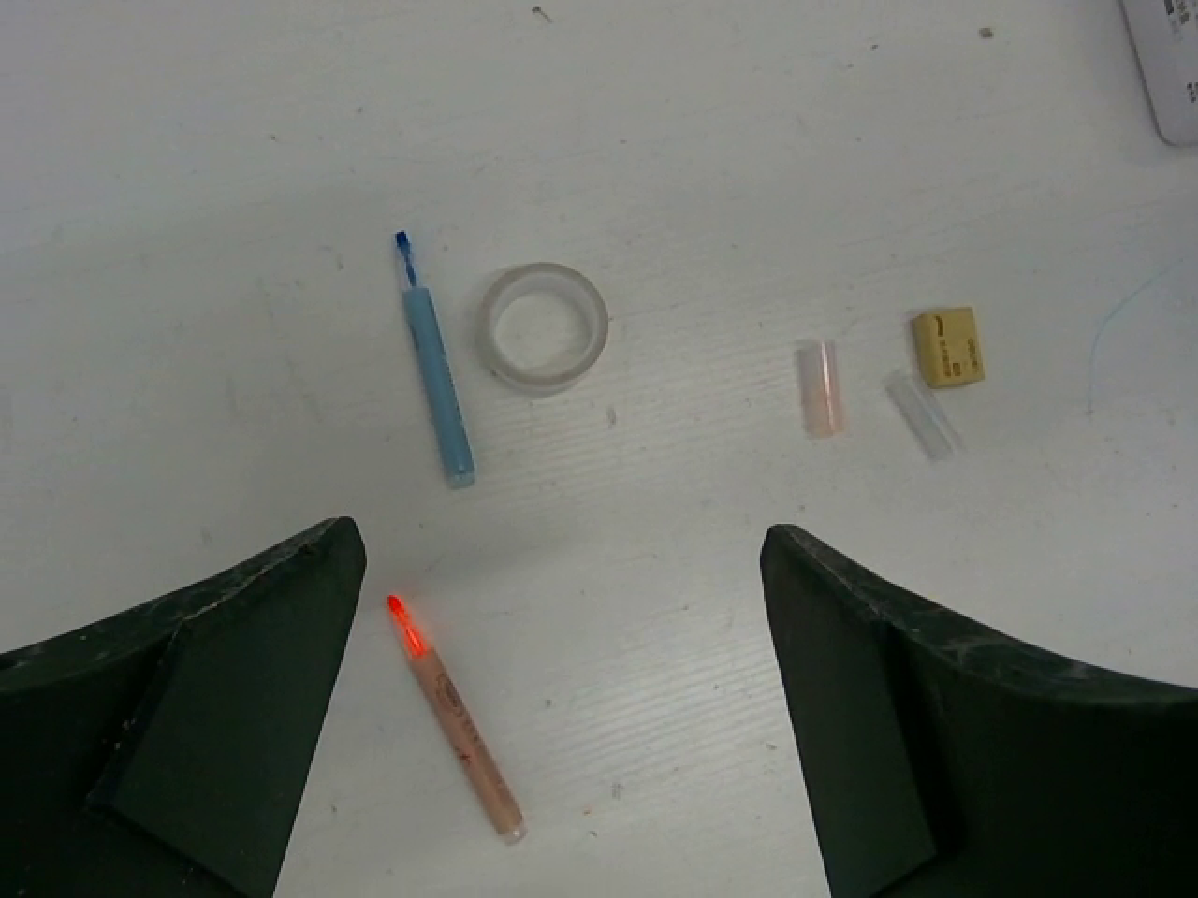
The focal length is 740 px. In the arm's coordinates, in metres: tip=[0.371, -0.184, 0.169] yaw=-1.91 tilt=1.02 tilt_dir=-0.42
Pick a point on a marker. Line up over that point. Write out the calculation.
Marker: pixel (418, 300)
Spot straight below the gripper: (526, 544)
Offset right in the image ~ -0.046 m
Offset up in the image ~ 0.096 m
Image right, in the arm's axes = (cos(yaw), sin(yaw)) = (cos(-1.91), sin(-1.91)) = (-0.333, -0.943)
Image up, in the arm's axes = (-sin(yaw), cos(yaw)) = (0.943, -0.333)
Move = offset right * image right + offset up * image up = -0.046 * (-0.333, -0.943) + 0.096 * (0.943, -0.333) = (0.106, 0.011) m
New position = tip + move = (0.371, -0.184) + (0.106, 0.011) = (0.477, -0.173) m
Distance to move = sqrt(0.106**2 + 0.011**2) = 0.107 m
Lined up before moving (within 0.02 m)? 0.107 >= 0.02, so no
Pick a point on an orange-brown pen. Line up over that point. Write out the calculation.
Orange-brown pen: pixel (480, 767)
Spot straight below the gripper: (526, 544)
Offset right in the image ~ -0.017 m
Offset up in the image ~ -0.087 m
Image right, in the arm's axes = (cos(yaw), sin(yaw)) = (cos(-1.91), sin(-1.91)) = (-0.333, -0.943)
Image up, in the arm's axes = (-sin(yaw), cos(yaw)) = (0.943, -0.333)
Move = offset right * image right + offset up * image up = -0.017 * (-0.333, -0.943) + (-0.087) * (0.943, -0.333) = (-0.076, 0.045) m
New position = tip + move = (0.371, -0.184) + (-0.076, 0.045) = (0.295, -0.139) m
Distance to move = sqrt((-0.076)**2 + 0.045**2) = 0.088 m
Lined up before moving (within 0.02 m)? 0.088 >= 0.02, so no
